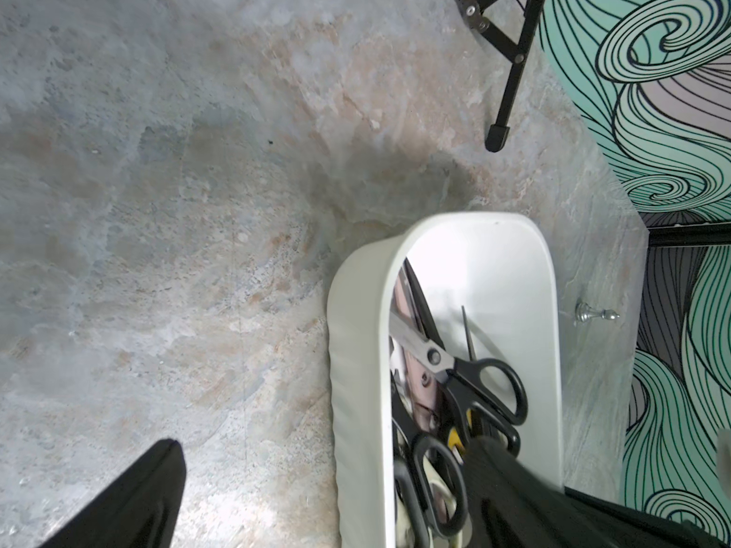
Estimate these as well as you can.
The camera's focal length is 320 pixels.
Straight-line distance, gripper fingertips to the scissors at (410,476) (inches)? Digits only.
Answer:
4.6
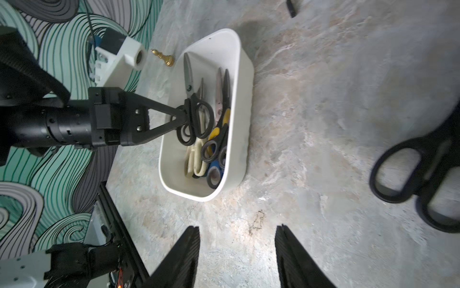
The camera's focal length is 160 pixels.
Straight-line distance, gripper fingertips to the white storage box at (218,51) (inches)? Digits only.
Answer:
11.1
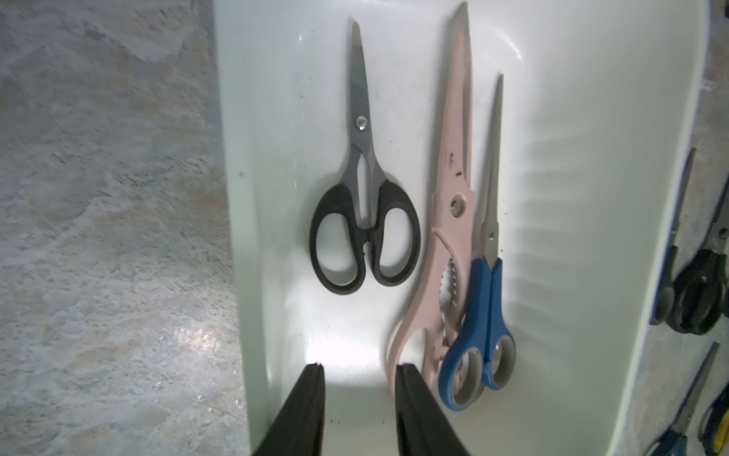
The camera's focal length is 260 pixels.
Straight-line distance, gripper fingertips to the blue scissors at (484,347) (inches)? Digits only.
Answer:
3.6
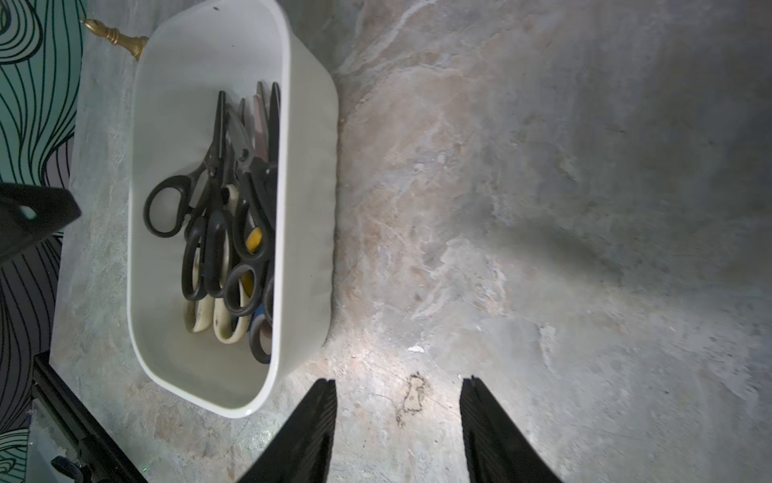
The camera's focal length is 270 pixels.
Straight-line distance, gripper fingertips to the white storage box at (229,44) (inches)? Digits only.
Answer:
10.2
